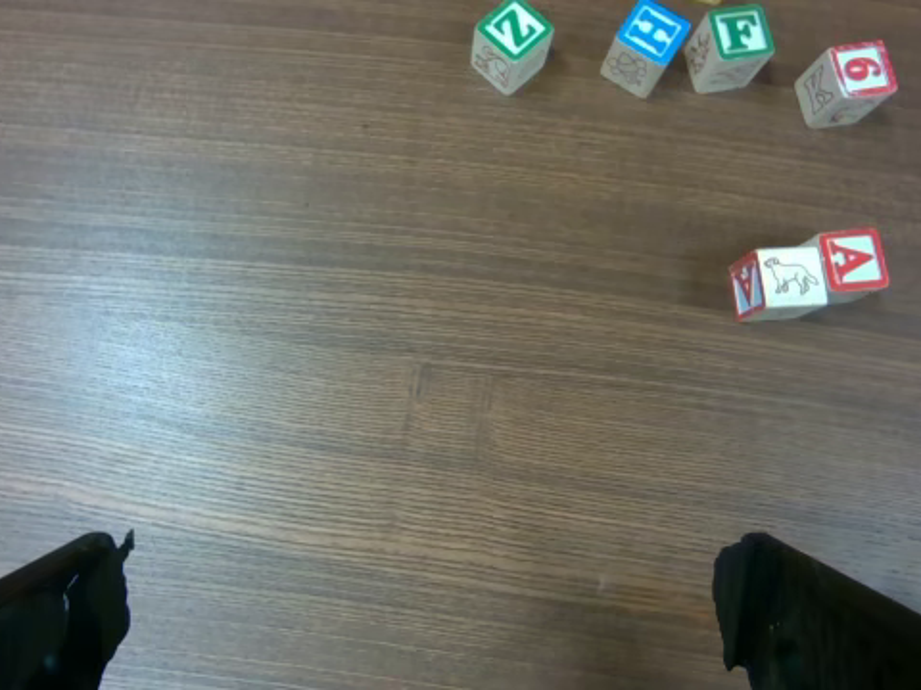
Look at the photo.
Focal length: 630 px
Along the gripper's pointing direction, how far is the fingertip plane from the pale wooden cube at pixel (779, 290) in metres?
Approximately 0.201m
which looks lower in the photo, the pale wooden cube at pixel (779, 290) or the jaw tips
The jaw tips
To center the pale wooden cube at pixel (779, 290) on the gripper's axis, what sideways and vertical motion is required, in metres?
Right: 0.161m / down: 0.031m
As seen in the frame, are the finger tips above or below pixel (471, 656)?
Above
